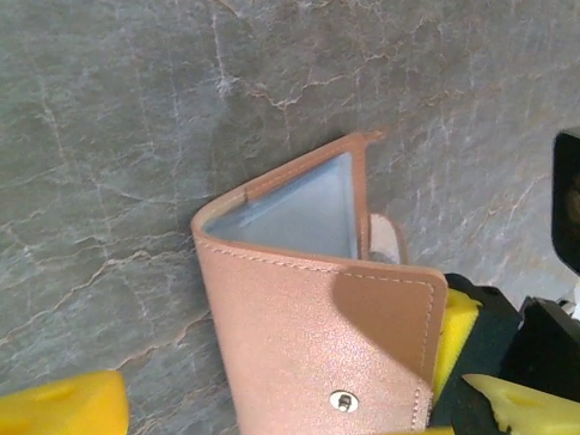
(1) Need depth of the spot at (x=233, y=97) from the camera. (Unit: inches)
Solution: 5.7 in
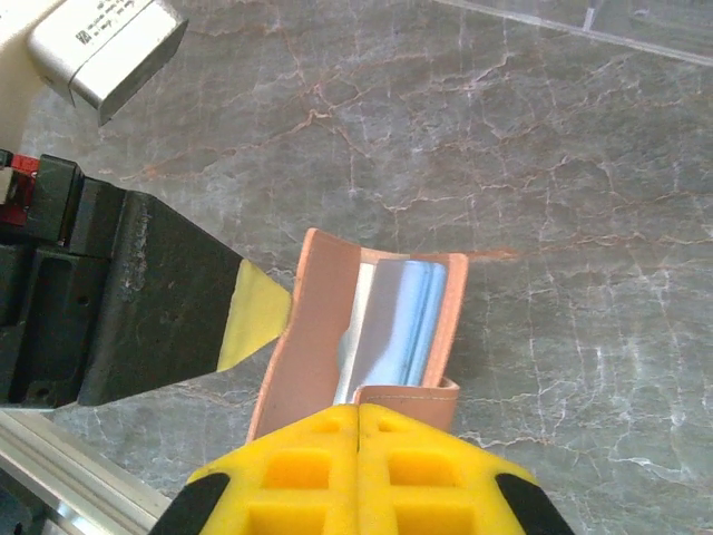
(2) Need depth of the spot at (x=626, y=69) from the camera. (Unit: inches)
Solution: 7.5 in
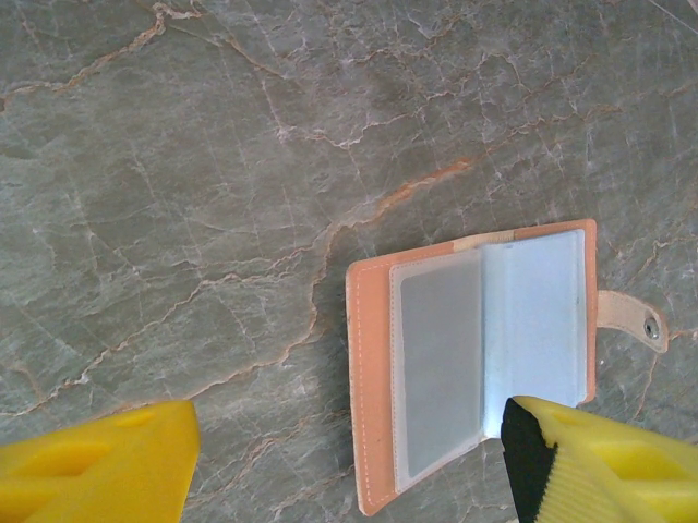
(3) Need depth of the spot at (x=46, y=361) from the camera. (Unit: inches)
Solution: 5.3 in
